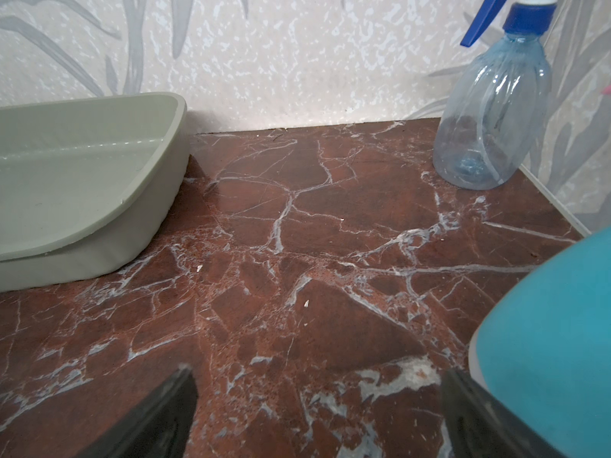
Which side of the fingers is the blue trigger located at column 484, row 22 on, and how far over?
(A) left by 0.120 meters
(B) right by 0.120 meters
B
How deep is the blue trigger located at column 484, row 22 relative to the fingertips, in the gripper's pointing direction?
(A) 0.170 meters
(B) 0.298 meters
A
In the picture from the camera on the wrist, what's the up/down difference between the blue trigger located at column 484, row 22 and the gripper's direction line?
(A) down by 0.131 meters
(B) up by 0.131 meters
B
